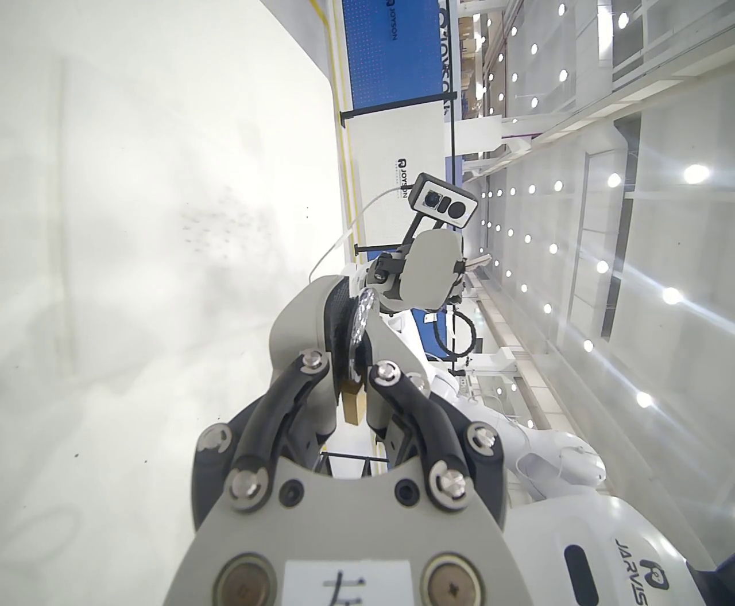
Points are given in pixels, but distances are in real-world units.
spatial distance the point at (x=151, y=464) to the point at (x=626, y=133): 5459 millimeters.
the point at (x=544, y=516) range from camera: 363 millimeters.
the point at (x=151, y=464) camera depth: 212 millimeters.
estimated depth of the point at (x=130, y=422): 196 millimeters.
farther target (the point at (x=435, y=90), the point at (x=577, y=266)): The point at (x=577, y=266).
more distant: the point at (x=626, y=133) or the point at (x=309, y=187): The point at (x=626, y=133).
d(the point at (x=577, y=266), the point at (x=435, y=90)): 3906 millimeters.
